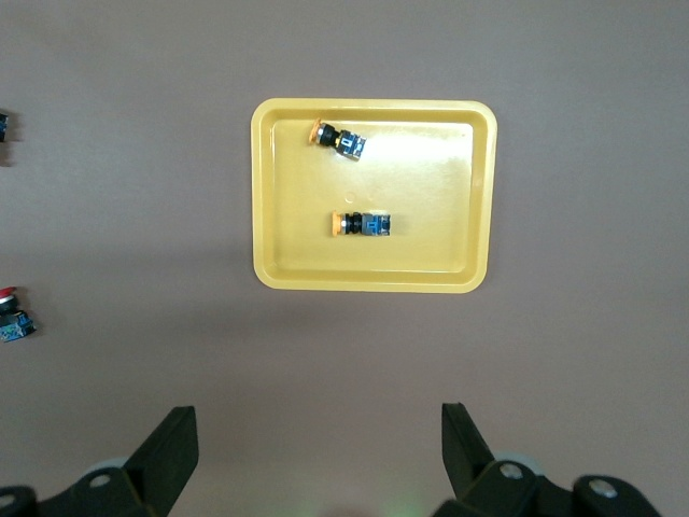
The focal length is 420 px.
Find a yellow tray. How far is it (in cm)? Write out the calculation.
Location: (422, 171)
Edge pixels: (253, 192), (491, 197)
Apparent size = sqrt((491 - 253)^2 + (197 - 192)^2) = 238 px
Actual size: about 33.2 cm
Depth = focal length * actual size / apparent size = 420 * 33.2 / 238 = 58.6 cm
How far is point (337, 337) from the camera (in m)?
0.64
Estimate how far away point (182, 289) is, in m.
0.64
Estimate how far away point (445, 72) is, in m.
0.57
